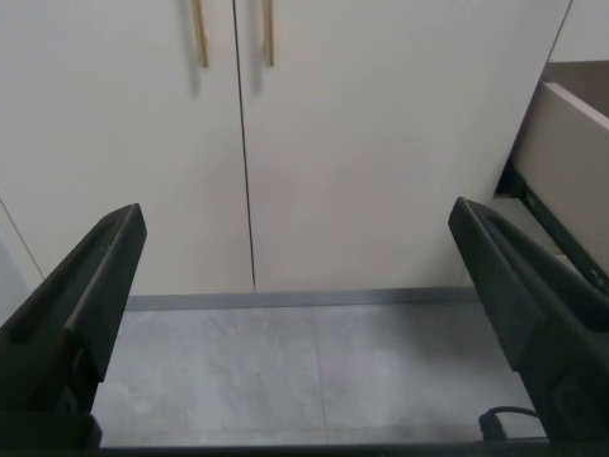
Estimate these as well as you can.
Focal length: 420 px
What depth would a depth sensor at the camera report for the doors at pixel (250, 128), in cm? 60.1
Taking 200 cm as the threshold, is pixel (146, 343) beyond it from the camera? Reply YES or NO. NO
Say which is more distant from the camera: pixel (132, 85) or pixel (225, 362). pixel (225, 362)
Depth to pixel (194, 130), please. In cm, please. 59.2
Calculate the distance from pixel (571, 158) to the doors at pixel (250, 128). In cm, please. 43.9
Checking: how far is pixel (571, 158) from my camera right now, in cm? 58.1
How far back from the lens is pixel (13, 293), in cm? 70.7
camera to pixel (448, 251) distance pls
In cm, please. 82.7
